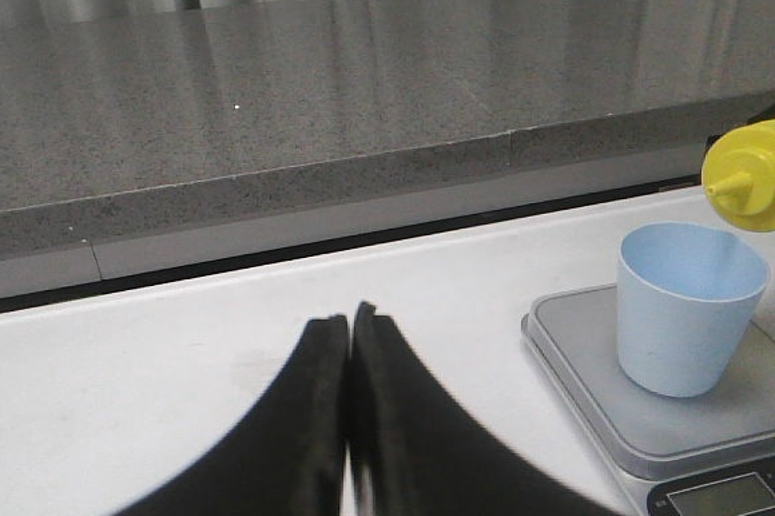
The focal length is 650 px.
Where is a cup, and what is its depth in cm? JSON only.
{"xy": [692, 281], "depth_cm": 39.6}
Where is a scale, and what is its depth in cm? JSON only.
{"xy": [690, 459], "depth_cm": 35.6}
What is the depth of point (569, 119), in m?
0.592
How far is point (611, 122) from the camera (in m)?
0.598
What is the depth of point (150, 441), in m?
0.430
